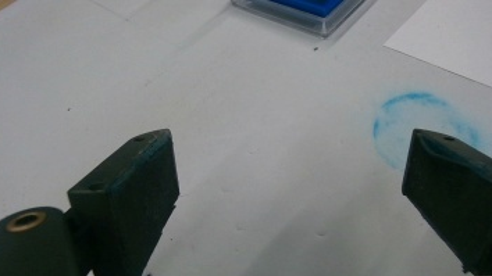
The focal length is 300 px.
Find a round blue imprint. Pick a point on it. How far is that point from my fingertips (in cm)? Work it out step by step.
Where the fingertips would meet: at (288, 153), depth ~ 10.8 cm
Round blue imprint: at (414, 110), depth ~ 15.0 cm
Ahead = object depth - fingertip depth = 15.0 - 10.8 = 4.2 cm
Right of the fingertips ~ 6.5 cm
Down from the fingertips ~ -2.4 cm
Distance = sqrt(ahead**2 + right**2 + down**2) = sqrt(4.2**2 + 6.5**2 + (-2.4)**2) = 8.1 cm
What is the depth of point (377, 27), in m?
0.186
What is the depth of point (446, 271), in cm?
11.2
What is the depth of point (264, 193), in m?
0.142
